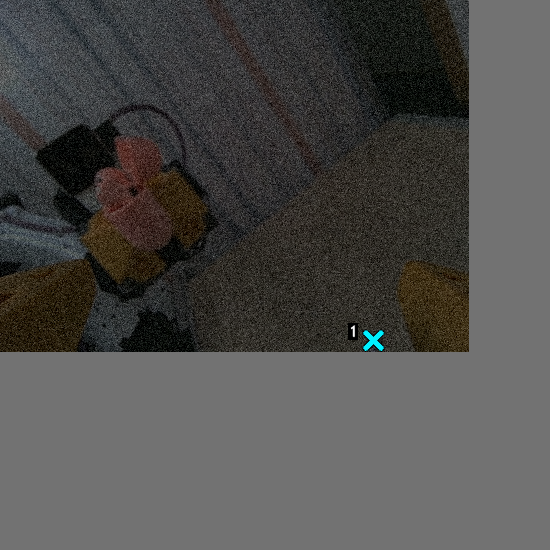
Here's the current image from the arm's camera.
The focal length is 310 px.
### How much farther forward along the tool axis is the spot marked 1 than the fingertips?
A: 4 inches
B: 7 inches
B

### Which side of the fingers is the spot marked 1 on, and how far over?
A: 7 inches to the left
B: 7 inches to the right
B

